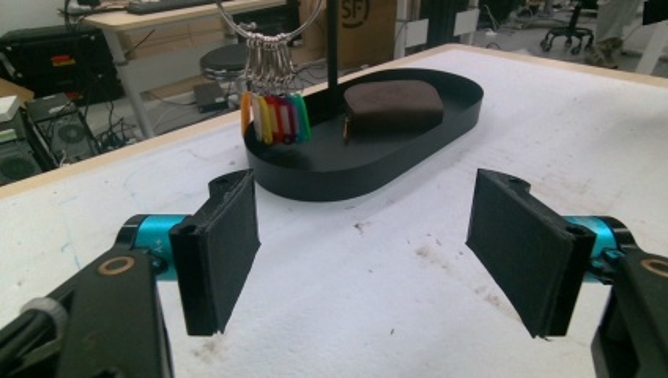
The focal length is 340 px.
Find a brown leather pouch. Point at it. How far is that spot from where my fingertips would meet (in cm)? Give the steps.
Where the fingertips would meet: pixel (365, 207), depth ≈ 11.2 cm
Brown leather pouch: pixel (393, 107), depth ≈ 36.5 cm
Forward = object depth − fingertip depth = 36.5 − 11.2 = 25.3 cm
Right of the fingertips ≈ 5.4 cm
Down from the fingertips ≈ -9.2 cm
Total distance = √(forward² + right² + down²) = √(25.3² + 5.4² + (-9.2)²) = 27.5 cm
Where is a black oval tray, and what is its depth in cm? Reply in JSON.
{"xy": [331, 172], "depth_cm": 26.4}
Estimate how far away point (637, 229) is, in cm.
24.0
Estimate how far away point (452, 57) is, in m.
0.616
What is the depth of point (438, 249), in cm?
23.1
